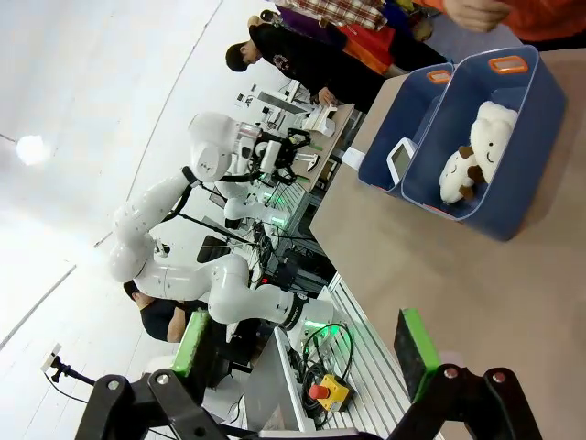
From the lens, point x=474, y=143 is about 44cm away.
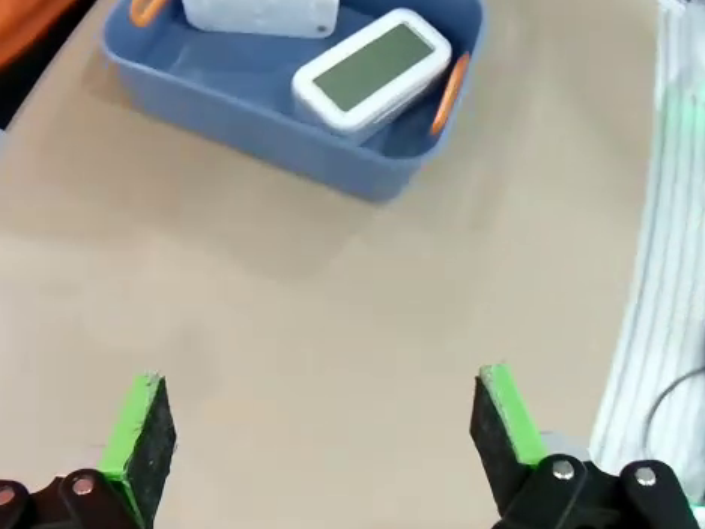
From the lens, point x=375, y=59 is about 43cm away.
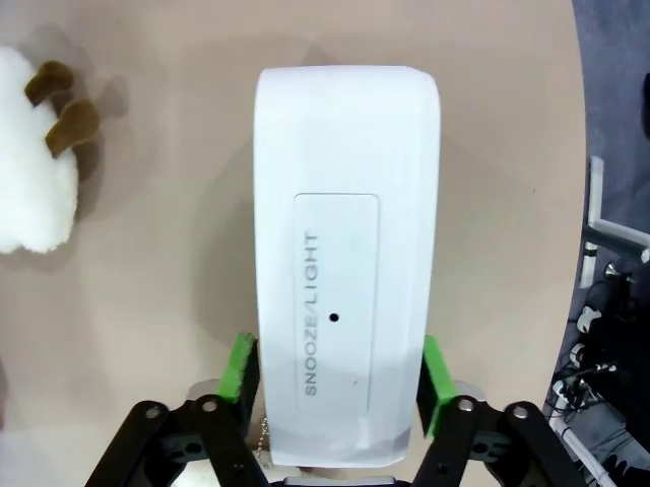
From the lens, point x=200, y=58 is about 14cm away.
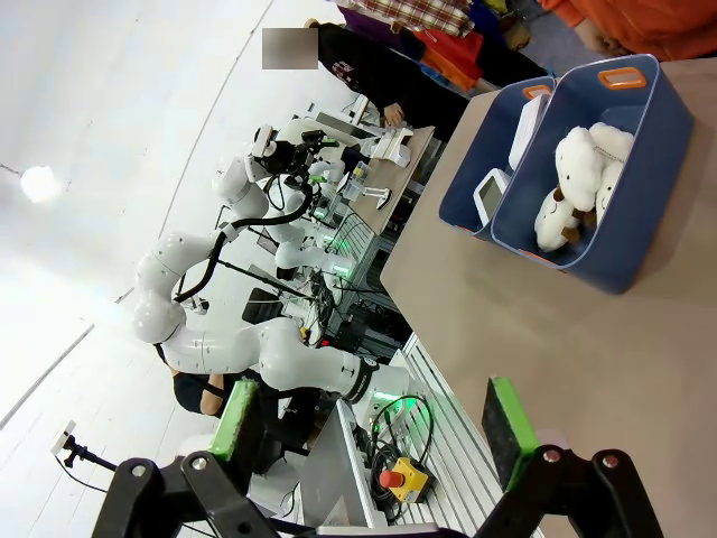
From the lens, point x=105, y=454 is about 209cm away.
